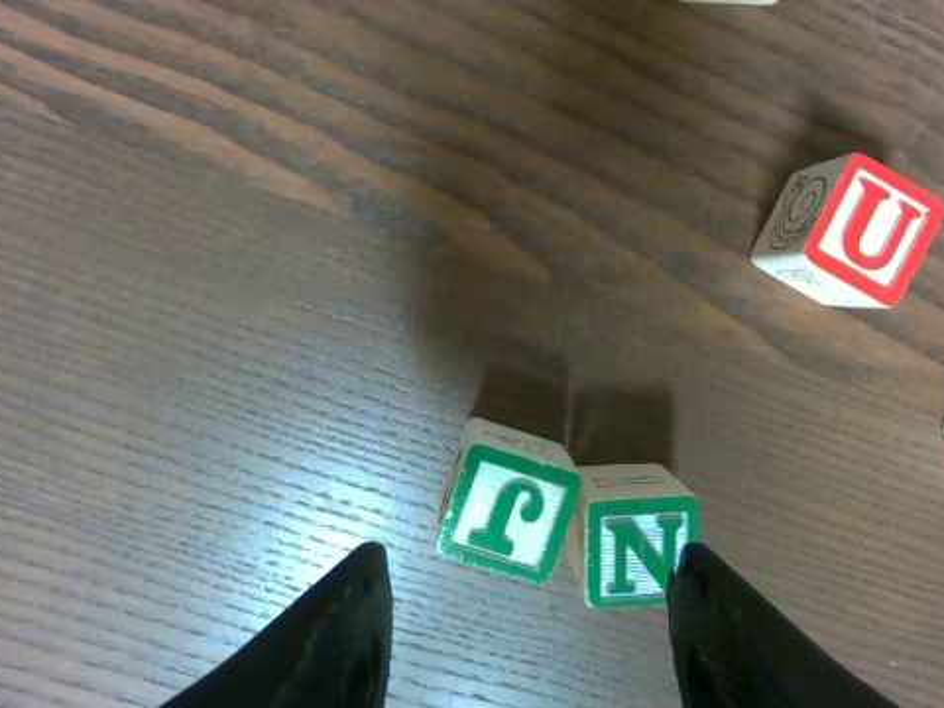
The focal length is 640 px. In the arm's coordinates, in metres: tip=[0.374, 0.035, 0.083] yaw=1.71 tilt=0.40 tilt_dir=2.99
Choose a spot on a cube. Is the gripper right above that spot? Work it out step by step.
Cube: pixel (510, 498)
Spot straight below the gripper: (490, 474)
Gap right in the picture ≈ 0.005 m
Gap up in the picture ≈ -0.006 m
Picture right, in the arm's axes = (cos(yaw), sin(yaw)) = (cos(1.71), sin(1.71)) = (-0.139, 0.990)
Picture up, in the arm's axes = (-sin(yaw), cos(yaw)) = (-0.990, -0.139)
Move = gap right × picture right + gap up × picture up = 0.005 × (-0.139, 0.990) + (-0.006) × (-0.990, -0.139) = (0.005, 0.006) m
Target = tip + move = (0.374, 0.035) + (0.005, 0.006) = (0.379, 0.041) m
Distance to move = √(0.005² + 0.006²) = 0.008 m
Lined up (within 0.02 m)? 0.008 < 0.02, so yes
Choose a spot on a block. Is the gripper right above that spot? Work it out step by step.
Block: pixel (856, 223)
Spot straight below the gripper: (490, 474)
Gap right in the picture ≈ 0.093 m
Gap up in the picture ≈ 0.063 m
Picture right, in the arm's axes = (cos(yaw), sin(yaw)) = (cos(1.71), sin(1.71)) = (-0.139, 0.990)
Picture up, in the arm's axes = (-sin(yaw), cos(yaw)) = (-0.990, -0.139)
Move = gap right × picture right + gap up × picture up = 0.093 × (-0.139, 0.990) + 0.063 × (-0.990, -0.139) = (-0.075, 0.083) m
Target = tip + move = (0.374, 0.035) + (-0.075, 0.083) = (0.299, 0.118) m
Distance to move = √((-0.075)² + 0.083²) = 0.112 m
Lined up (within 0.02 m)? 0.112 ≥ 0.02, so no
